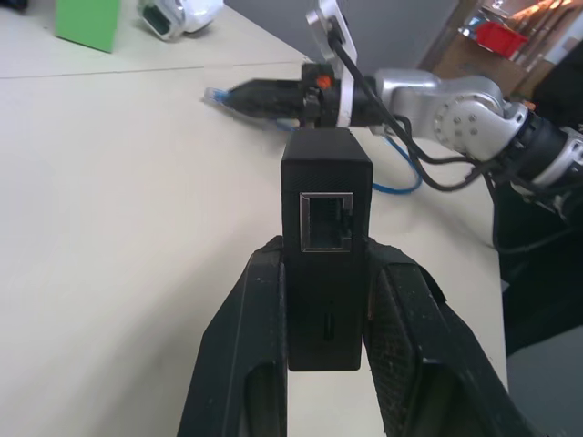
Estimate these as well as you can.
<question>camera to pixel x=506, y=157 distance pls
In centimetres, please. Tell me briefly.</question>
<answer>31.1cm from the camera.</answer>
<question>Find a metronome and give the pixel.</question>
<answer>I can't spot any metronome.</answer>
<question>I'd like the distance from the camera to pixel x=408, y=320. In centimetres, please. Tell me briefly.</question>
<answer>About 6.3cm from the camera.</answer>
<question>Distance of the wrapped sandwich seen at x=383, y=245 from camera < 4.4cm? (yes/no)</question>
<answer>I don't see the wrapped sandwich anywhere in the frame.</answer>
